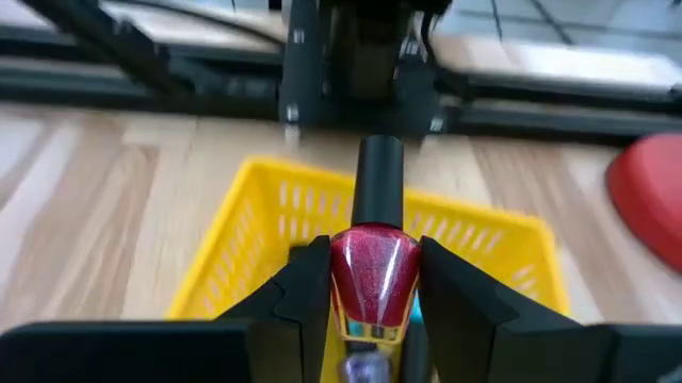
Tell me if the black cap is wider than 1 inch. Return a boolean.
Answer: False
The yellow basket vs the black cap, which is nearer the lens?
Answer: The black cap
